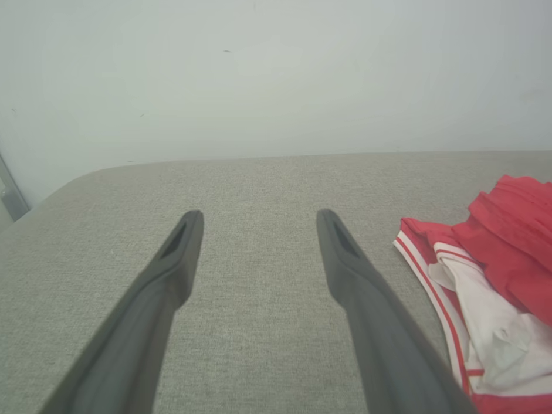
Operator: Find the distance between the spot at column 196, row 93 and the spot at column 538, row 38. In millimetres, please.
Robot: 698 millimetres
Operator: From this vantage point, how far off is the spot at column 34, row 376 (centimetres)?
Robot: 19.4 centimetres
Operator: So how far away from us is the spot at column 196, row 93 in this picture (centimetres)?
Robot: 60.5 centimetres
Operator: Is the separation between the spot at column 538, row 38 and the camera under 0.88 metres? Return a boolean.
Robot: true
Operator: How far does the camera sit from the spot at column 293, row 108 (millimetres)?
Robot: 616 millimetres
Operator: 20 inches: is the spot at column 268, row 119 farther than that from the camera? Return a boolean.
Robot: true
